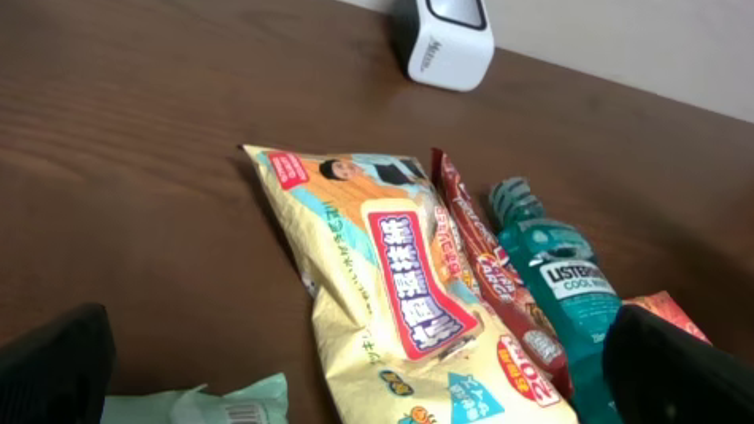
How far do you have to raise or lower the gripper, in its own frame, to point straight at the pale green packet? In inches, please. Leave out the unit. Use signs: + is down. Answer: 4.1
Tell me how far the end effector's fingertips are from the mouthwash bottle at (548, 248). In inches, please. Leave out the unit. Answer: 10.9
how far ahead along the gripper direction is the pale green packet
In inches, please. Leave out the unit. Answer: 2.4
Right or left: which way to slide the gripper toward the pale green packet? Answer: left
